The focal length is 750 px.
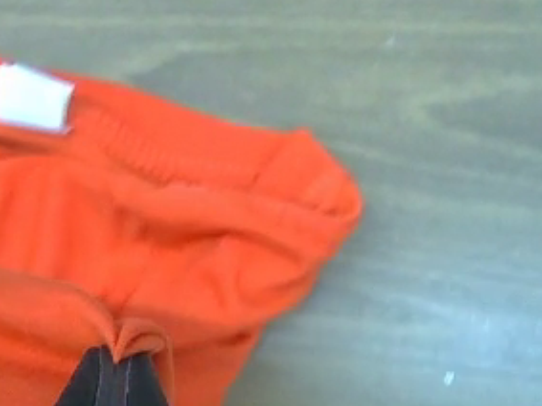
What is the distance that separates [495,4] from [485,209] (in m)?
0.074

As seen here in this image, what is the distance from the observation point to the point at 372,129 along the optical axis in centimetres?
28.1

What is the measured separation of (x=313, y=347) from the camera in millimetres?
267

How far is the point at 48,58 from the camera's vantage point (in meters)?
0.289

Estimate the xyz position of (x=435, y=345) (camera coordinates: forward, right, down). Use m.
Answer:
(0.267, 0.056, 0.049)

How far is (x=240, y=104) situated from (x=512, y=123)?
0.312 feet

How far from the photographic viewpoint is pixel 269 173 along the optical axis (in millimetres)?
268

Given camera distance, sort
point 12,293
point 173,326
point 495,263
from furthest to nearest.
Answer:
point 495,263, point 173,326, point 12,293

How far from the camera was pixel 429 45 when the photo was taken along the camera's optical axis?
287 millimetres

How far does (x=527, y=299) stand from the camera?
269 millimetres

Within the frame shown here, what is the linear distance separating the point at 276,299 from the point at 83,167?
8.4cm

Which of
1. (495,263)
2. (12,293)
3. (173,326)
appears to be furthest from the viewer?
(495,263)

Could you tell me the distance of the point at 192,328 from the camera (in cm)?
25.0

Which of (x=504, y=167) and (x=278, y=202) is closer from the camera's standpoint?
(x=278, y=202)

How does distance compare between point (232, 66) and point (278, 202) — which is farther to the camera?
point (232, 66)

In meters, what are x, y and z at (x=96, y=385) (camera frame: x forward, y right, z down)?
(0.117, -0.028, 0.029)

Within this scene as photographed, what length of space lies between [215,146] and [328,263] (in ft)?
0.190

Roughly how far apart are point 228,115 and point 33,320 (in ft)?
0.474

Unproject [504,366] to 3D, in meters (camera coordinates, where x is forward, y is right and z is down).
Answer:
(0.265, 0.078, 0.056)

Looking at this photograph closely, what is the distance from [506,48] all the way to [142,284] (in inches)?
6.02

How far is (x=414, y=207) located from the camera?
276mm

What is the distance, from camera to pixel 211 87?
0.285 metres

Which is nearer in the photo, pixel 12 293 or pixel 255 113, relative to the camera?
pixel 12 293
